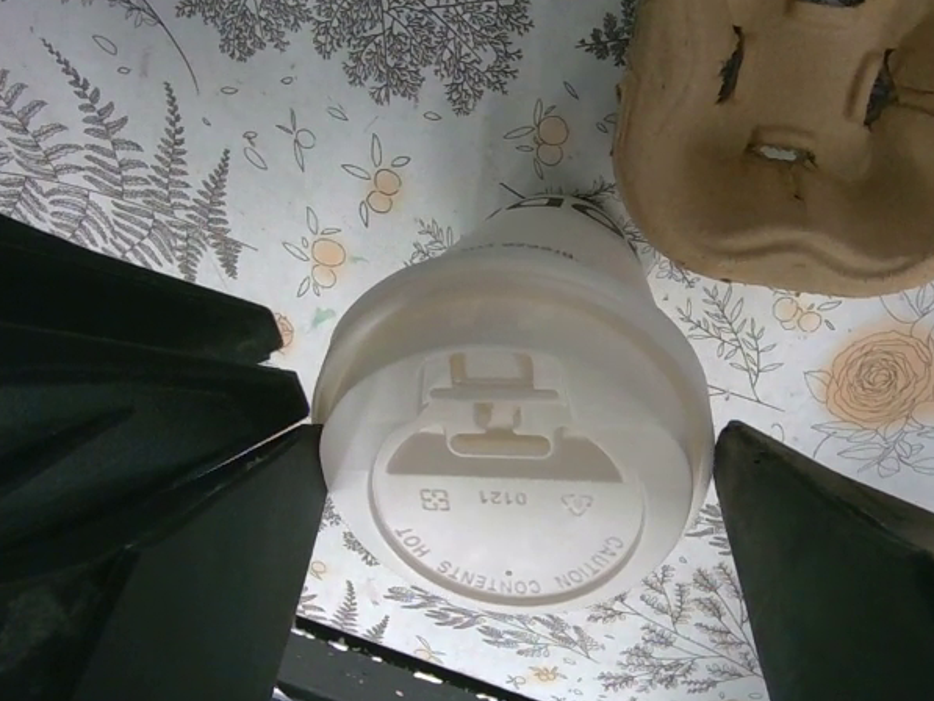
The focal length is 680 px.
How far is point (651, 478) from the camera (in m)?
0.131
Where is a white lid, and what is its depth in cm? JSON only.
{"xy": [518, 463], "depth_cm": 13.4}
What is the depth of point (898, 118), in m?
0.195
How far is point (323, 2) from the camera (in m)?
0.215
